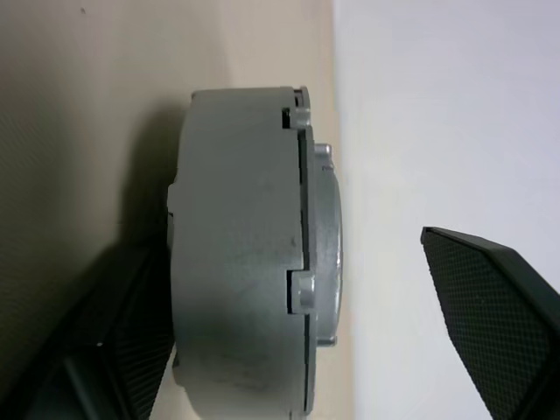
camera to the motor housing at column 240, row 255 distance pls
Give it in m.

Maybe 0.068 metres.

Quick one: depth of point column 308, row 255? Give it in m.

Roughly 0.069 metres.

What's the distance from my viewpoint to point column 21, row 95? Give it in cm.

Roughly 6.4 centimetres.

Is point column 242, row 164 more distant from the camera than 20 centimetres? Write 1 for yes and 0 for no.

0

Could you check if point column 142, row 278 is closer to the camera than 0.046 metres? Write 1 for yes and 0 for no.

0

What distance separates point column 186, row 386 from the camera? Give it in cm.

About 7.5 centimetres.

